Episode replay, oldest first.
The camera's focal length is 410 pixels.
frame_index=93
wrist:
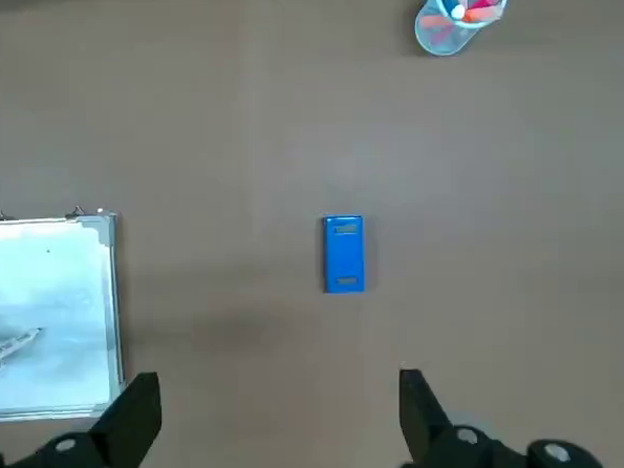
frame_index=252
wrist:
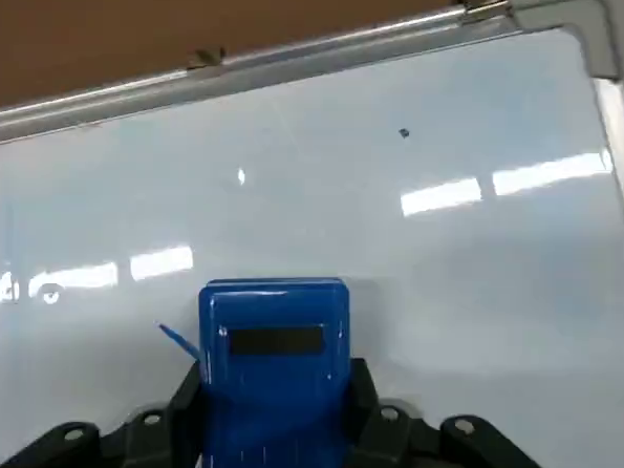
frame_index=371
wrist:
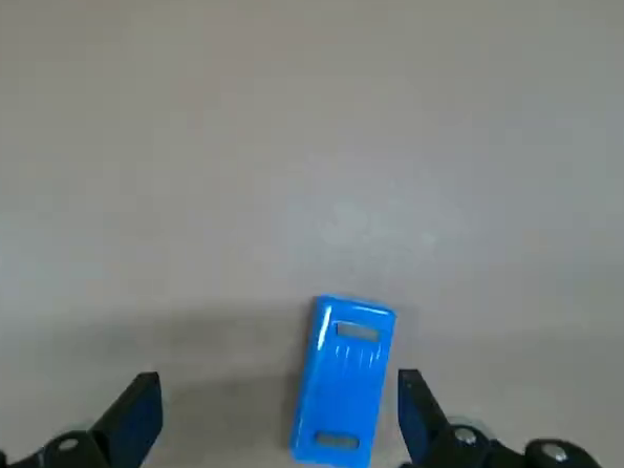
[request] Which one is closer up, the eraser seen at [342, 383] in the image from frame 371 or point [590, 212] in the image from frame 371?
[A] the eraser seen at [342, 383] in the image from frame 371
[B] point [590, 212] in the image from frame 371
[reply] [A]
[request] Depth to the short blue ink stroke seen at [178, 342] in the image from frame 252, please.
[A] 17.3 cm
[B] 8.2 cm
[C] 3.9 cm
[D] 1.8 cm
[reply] [A]
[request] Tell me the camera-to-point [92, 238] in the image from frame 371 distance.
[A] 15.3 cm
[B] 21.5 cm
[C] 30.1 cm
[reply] [C]
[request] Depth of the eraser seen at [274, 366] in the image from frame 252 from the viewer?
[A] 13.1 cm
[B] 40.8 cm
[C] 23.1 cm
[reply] [A]
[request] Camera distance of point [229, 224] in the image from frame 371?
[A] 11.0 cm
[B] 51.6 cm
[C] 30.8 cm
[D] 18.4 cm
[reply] [C]
